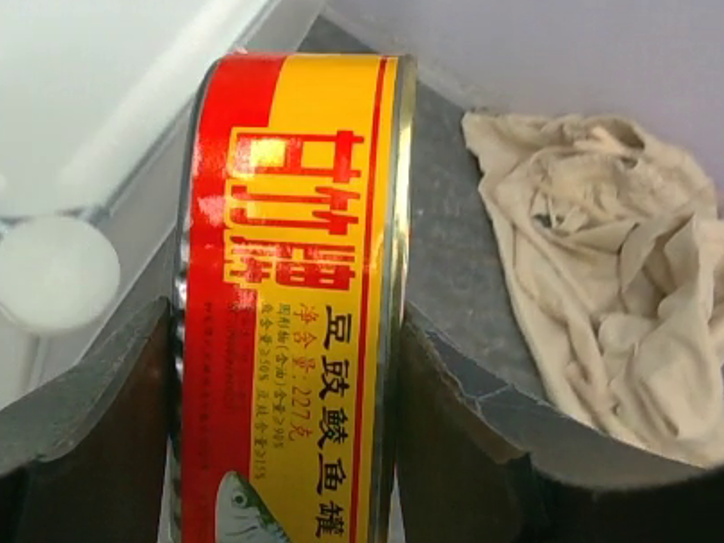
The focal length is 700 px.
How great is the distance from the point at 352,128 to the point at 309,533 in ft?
0.242

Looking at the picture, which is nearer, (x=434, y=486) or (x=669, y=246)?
(x=434, y=486)

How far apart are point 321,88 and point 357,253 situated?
3.3cm

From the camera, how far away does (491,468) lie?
0.239ft

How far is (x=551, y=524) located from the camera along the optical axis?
0.191 ft

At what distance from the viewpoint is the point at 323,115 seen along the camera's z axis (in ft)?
0.420

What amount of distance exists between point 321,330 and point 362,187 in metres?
0.026

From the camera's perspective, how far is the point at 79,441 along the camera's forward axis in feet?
0.247

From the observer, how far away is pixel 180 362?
0.412ft

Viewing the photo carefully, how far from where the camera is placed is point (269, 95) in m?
0.130

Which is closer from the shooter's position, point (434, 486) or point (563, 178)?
point (434, 486)

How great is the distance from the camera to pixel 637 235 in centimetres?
69.9

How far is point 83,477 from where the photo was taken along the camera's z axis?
0.242 ft

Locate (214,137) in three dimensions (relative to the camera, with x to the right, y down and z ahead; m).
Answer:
(-0.027, -0.025, 0.126)

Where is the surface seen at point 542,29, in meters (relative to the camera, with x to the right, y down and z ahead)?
(0.174, -0.236, 0.692)

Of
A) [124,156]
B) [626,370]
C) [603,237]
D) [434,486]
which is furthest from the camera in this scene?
[603,237]

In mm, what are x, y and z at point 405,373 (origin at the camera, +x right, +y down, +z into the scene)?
(7, 17, 120)

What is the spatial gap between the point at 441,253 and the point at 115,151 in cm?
49.1

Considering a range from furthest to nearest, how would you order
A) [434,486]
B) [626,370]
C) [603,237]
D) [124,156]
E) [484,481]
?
[603,237]
[626,370]
[124,156]
[434,486]
[484,481]

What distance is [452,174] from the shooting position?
28.89 inches

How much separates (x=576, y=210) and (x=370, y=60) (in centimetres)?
62.8

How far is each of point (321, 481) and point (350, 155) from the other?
0.058 metres

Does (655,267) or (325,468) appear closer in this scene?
(325,468)
